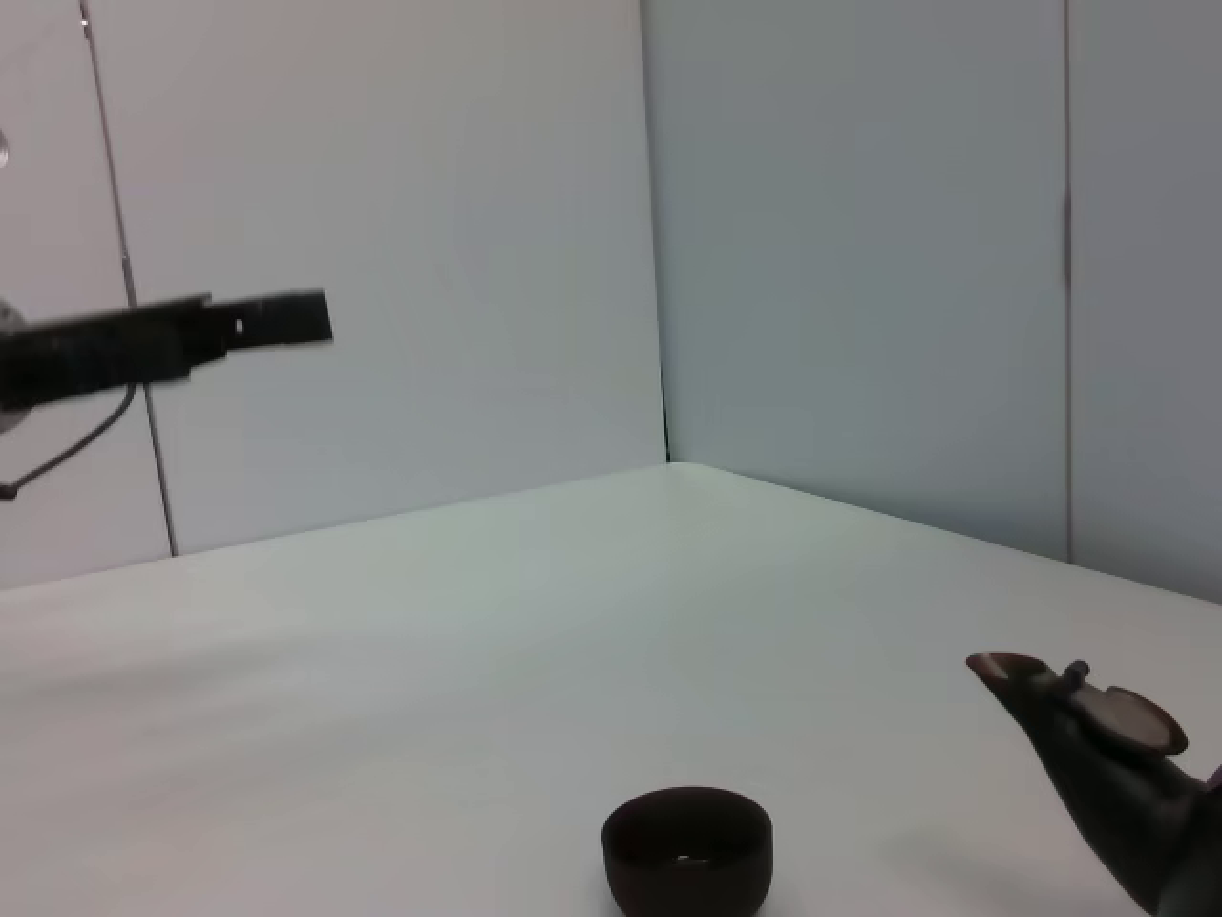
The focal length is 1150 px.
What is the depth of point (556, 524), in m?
0.81
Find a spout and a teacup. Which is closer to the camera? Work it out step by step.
Spout: pixel (1075, 709), depth ≈ 27.2 cm
Teacup: pixel (690, 853), depth ≈ 36.4 cm
Depths: 27.2 < 36.4
Closer to the camera: spout
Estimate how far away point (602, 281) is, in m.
0.93
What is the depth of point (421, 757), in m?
0.47
